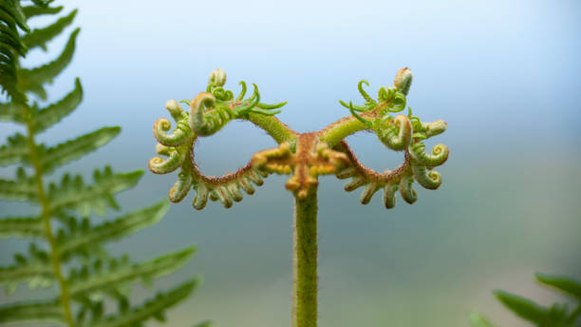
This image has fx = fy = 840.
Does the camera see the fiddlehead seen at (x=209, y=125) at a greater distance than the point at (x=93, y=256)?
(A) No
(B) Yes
B
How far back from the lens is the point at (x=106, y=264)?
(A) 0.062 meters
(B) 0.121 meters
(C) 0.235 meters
B
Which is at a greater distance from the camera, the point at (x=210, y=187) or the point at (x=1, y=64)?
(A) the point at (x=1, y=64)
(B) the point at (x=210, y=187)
B
